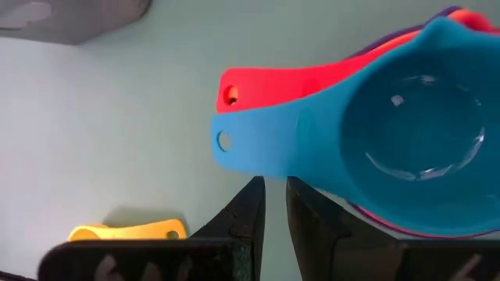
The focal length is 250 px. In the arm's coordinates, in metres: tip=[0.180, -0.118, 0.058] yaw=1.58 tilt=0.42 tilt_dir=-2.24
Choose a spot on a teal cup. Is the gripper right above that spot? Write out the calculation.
Teal cup: at (406, 140)
Spot straight below the gripper: (299, 163)
Offset right in the image ≈ 0.055 m
Offset up in the image ≈ 0.019 m
Image right, in the arm's axes = (cos(yaw), sin(yaw)) = (cos(1.58), sin(1.58)) = (-0.009, 1.000)
Image up, in the arm's axes = (-sin(yaw), cos(yaw)) = (-1.000, -0.009)
Move = offset right × image right + offset up × image up = 0.055 × (-0.009, 1.000) + 0.019 × (-1.000, -0.009) = (-0.019, 0.055) m
Goal = tip + move = (0.180, -0.118) + (-0.019, 0.055) = (0.161, -0.063) m
Length of the move = √((-0.019)² + 0.055²) = 0.058 m
Lined up (within 0.02 m)? 0.058 ≥ 0.02, so no
